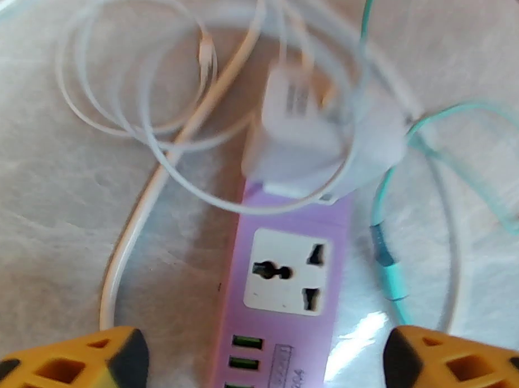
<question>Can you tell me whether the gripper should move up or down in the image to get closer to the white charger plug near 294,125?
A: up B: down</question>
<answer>A</answer>
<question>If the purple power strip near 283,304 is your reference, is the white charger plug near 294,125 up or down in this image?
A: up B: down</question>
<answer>A</answer>
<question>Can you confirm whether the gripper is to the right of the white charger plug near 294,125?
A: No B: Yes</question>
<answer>A</answer>
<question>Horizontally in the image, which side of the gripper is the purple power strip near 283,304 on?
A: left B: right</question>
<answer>B</answer>
